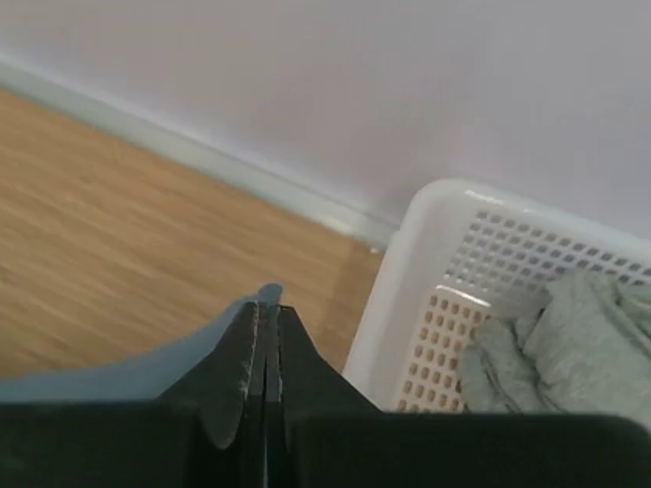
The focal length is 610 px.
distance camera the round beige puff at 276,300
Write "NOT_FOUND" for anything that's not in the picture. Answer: NOT_FOUND
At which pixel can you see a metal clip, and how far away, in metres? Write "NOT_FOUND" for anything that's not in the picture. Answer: NOT_FOUND
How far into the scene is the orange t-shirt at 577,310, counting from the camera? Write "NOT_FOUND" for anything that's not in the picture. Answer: NOT_FOUND
